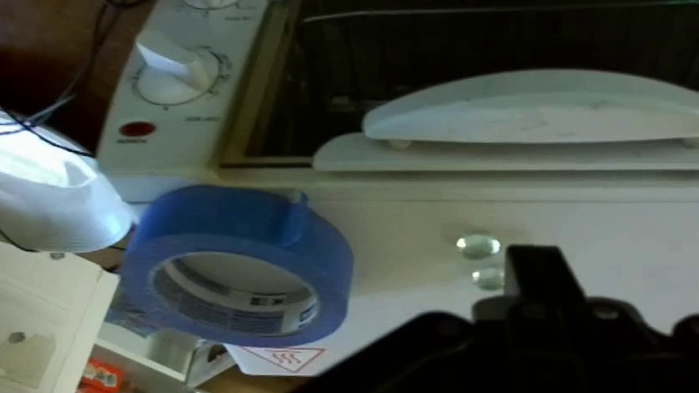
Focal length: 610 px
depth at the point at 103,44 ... 47.6 centimetres
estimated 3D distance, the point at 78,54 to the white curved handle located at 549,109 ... 40.2 centimetres
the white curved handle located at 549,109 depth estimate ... 22.2 centimetres
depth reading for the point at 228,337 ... 33.5 centimetres
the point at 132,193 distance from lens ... 28.9 centimetres
